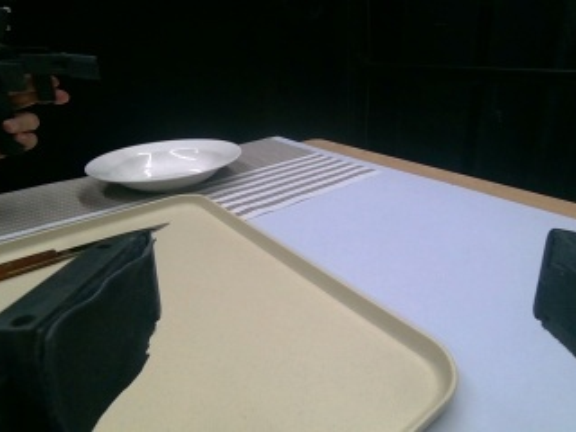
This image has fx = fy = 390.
(1) Estimate the camera's range to the surface at (182,288). (Unit: centimeters)
Solution: Looks like 31.9 cm.
(2) Estimate how far from the lens the surface at (562,44) is. (Unit: centimeters)
Solution: 148.4 cm or so.
(3) As seen in the photo, which lies farther from the camera: the surface at (351,267) or the surface at (539,411)?
Solution: Probably the surface at (351,267).
